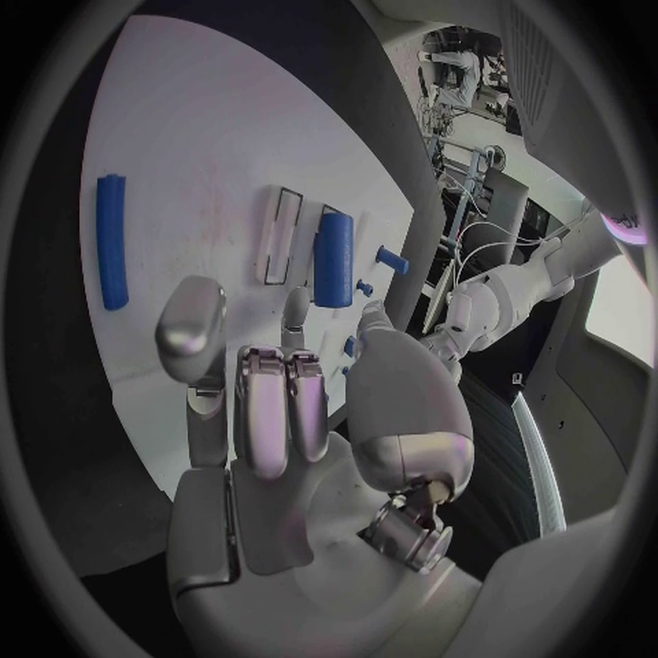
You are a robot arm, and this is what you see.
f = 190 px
Operator: Pixel (359,247) is how far from pixel (278,288) (inches)?
Robot: About 4.1 in apart.
Operator: How much extra depth does pixel (332,187) have over pixel (173,192) (inches)?
Robot: By about 3.0 in.
Operator: I'm wondering how far pixel (167,409) is from pixel (173,192). In inches, please.
Robot: Somewhere around 4.6 in.
Operator: Estimate the real-world distance between pixel (332,187) and pixel (344,169). In inches, please.
Robot: Estimated: 0.8 in.
Operator: How far back from the lens is pixel (278,288) (inches)?
Robot: 6.1 in, roughly.
